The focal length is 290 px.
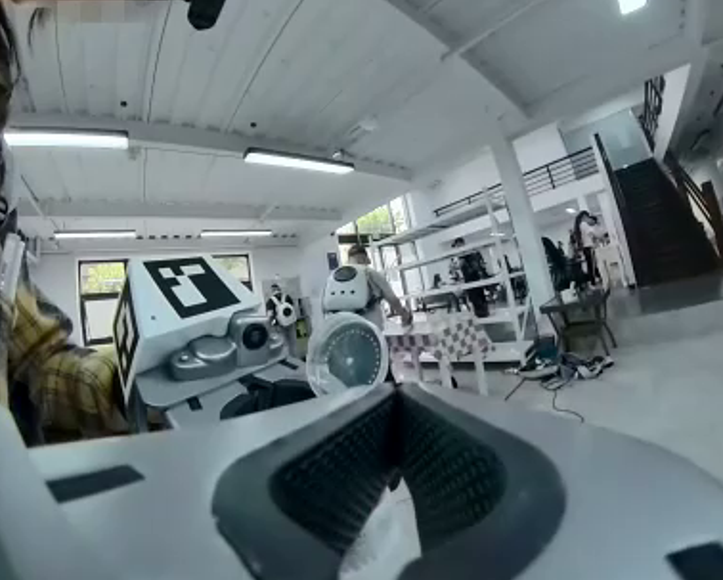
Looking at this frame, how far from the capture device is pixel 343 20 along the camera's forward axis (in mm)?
1405

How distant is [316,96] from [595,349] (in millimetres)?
3623

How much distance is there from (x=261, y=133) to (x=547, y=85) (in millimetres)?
3057

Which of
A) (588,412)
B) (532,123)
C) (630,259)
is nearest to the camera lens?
(588,412)

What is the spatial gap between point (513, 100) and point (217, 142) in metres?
2.98

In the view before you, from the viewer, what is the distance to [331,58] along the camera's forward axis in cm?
175.3

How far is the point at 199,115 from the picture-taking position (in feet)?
6.99

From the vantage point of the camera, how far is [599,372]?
6.551 feet

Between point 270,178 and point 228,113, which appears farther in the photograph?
point 270,178

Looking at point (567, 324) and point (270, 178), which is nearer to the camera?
point (567, 324)

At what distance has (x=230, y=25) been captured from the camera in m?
1.32

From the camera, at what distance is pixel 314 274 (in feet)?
18.78

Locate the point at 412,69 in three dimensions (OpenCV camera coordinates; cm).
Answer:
(38.0, -182.2, 195.6)

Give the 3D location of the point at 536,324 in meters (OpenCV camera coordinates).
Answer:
(1.935, 0.441, 2.911)

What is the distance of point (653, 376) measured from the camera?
1.56 metres

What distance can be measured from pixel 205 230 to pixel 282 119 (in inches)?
117.46

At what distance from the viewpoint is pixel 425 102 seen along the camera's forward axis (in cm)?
243.0

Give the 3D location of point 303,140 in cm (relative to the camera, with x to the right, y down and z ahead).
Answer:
(-67.1, -158.7, 287.1)

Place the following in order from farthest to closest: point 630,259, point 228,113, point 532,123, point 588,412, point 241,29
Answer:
1. point 630,259
2. point 532,123
3. point 228,113
4. point 588,412
5. point 241,29

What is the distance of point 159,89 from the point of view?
1.70 meters

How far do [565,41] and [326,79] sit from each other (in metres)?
2.13

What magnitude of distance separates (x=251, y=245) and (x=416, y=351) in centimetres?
417.2

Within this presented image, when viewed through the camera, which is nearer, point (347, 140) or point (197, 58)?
point (197, 58)
